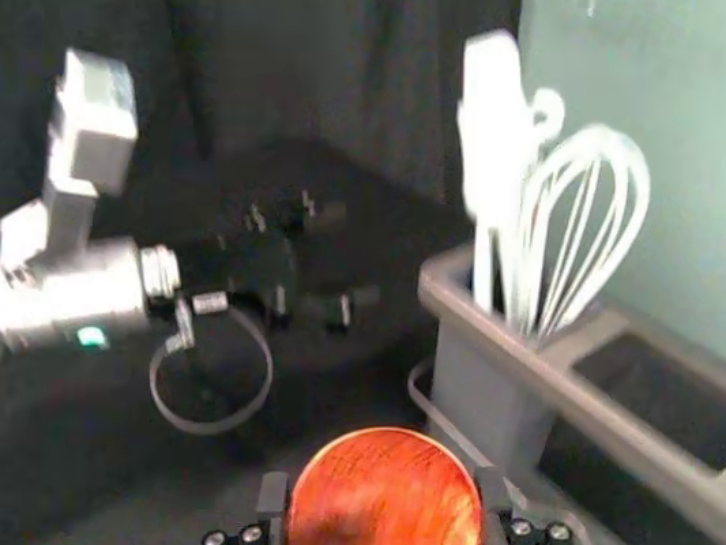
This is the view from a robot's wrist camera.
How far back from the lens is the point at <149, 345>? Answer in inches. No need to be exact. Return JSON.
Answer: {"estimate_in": 18}
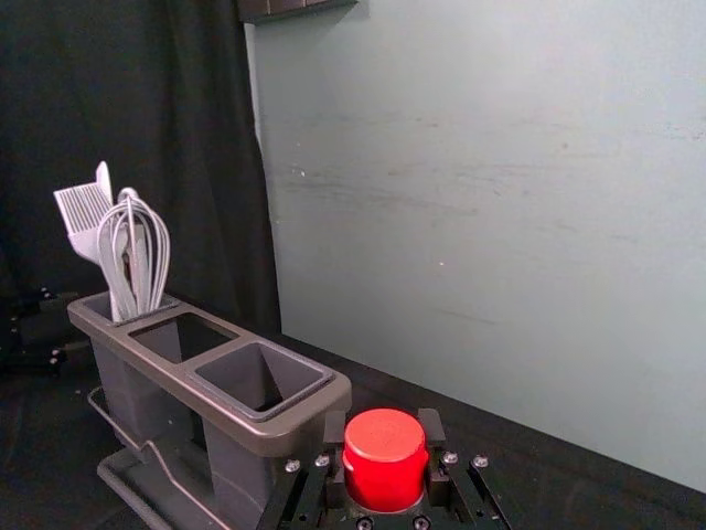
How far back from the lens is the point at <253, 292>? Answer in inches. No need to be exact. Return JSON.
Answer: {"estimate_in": 40}
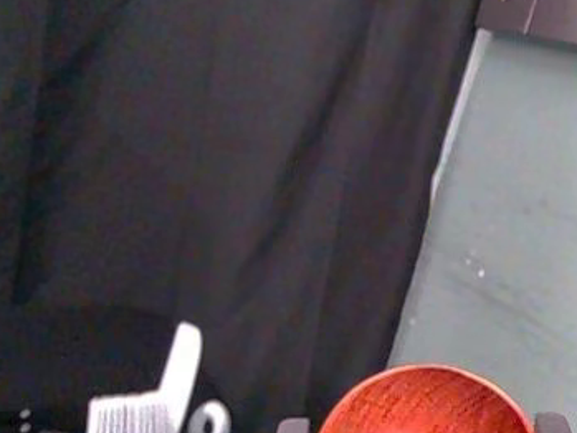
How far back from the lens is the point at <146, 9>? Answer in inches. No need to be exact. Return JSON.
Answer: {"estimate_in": 29}
